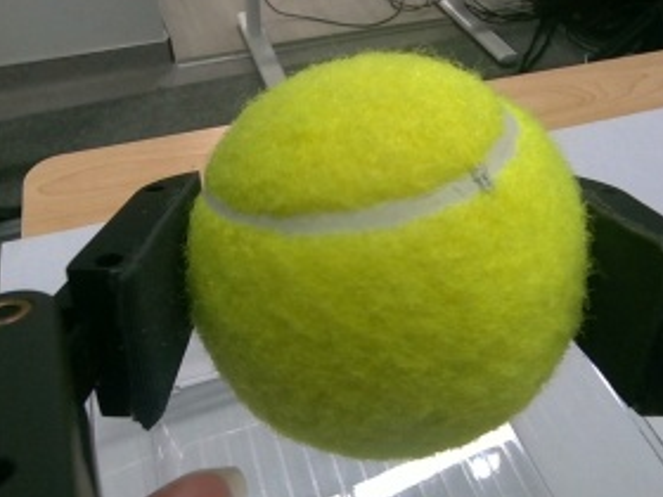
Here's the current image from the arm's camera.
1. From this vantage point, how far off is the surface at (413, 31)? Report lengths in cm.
About 194.2 centimetres.
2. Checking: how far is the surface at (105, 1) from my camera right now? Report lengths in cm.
It's 154.5 centimetres away.
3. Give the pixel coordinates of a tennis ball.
(389, 254)
